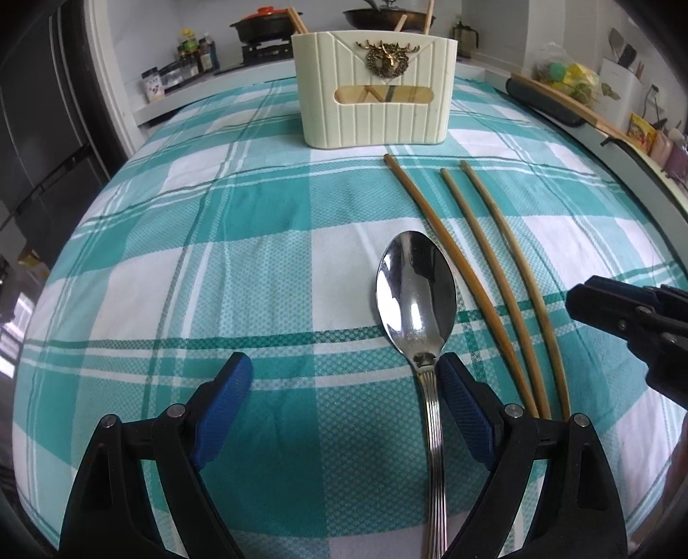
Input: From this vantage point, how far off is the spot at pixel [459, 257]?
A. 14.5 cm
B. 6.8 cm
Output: A
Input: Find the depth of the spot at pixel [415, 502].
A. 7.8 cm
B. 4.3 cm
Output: A
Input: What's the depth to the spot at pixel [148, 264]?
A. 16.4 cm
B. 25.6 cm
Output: A
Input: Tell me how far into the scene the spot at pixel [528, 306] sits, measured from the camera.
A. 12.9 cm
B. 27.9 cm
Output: A
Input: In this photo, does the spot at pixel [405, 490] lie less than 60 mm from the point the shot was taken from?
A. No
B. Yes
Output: A
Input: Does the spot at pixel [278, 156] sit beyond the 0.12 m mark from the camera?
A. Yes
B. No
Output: A
